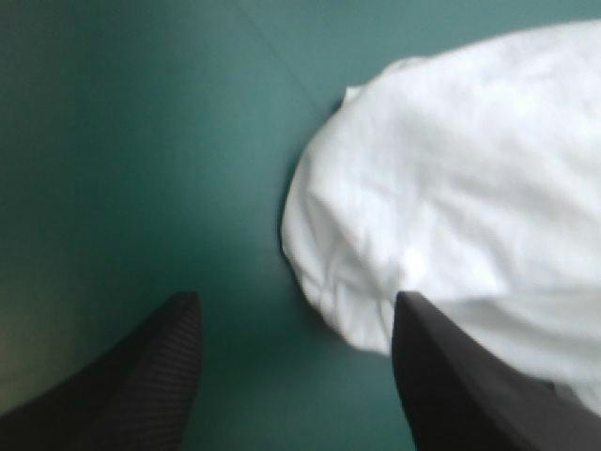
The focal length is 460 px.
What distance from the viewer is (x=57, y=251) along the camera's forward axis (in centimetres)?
16.1

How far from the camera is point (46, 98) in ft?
0.553

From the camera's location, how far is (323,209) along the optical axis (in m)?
0.158

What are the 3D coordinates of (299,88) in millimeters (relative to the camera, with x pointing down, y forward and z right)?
(-45, 185, 1)

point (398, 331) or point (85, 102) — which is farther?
point (85, 102)

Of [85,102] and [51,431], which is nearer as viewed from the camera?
[51,431]

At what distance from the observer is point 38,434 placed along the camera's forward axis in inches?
2.40

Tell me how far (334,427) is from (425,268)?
6.8 cm

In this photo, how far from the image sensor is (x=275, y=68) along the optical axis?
185mm

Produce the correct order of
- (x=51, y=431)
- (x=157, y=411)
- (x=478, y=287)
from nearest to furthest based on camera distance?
(x=51, y=431)
(x=157, y=411)
(x=478, y=287)

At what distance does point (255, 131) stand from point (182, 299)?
8.8cm

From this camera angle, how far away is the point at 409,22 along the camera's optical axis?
0.198 metres

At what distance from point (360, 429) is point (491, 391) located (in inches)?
4.40

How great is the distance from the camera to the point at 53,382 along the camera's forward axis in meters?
0.155

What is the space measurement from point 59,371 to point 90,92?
9.8 cm

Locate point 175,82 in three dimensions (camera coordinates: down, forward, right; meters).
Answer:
(-0.046, 0.177, -0.046)

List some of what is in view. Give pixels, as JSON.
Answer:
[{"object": "T-shirt", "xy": [470, 188]}]

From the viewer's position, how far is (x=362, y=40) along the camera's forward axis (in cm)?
19.3
